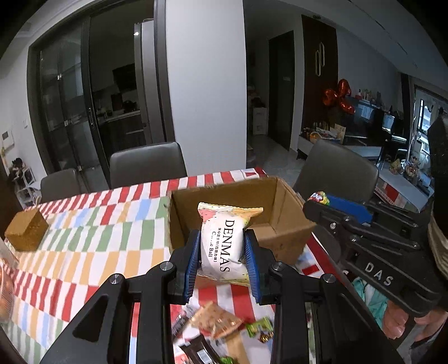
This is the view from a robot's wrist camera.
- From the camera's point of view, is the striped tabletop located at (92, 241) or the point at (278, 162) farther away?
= point at (278, 162)
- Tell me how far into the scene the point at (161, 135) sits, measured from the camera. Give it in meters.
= 1.373
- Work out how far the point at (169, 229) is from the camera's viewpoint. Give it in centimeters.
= 24.7
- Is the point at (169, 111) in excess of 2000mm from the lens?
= no
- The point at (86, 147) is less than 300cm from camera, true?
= yes
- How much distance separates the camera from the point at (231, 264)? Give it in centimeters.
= 9.9
